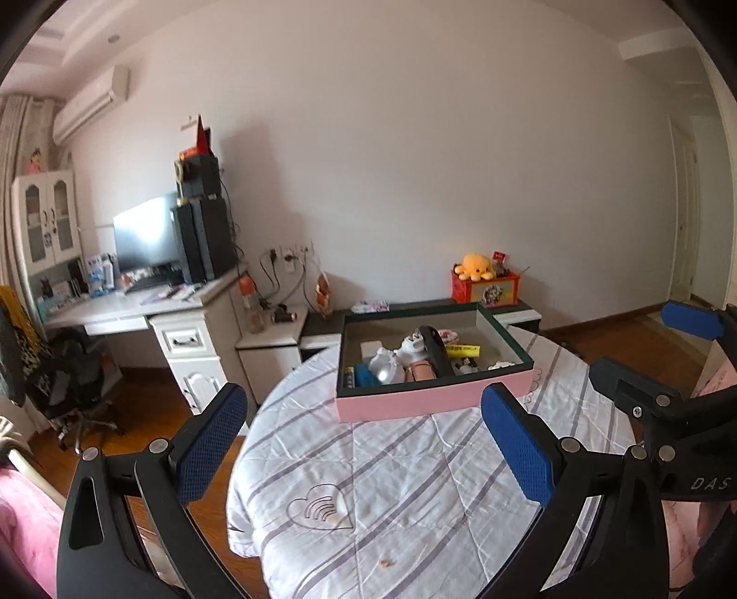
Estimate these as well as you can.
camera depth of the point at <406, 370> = 0.42 metres
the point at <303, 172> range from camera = 1.29 metres
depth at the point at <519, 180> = 1.33 metres
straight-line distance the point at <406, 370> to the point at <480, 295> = 1.06 metres
